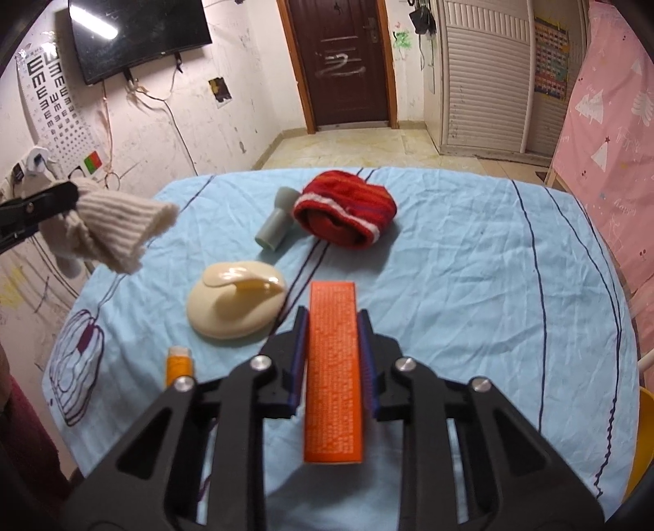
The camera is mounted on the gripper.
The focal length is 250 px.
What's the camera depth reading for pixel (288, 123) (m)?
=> 2.30 m
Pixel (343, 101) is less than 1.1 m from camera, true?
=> No
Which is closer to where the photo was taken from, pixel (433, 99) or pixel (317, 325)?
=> Pixel (317, 325)
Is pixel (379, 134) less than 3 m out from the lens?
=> Yes
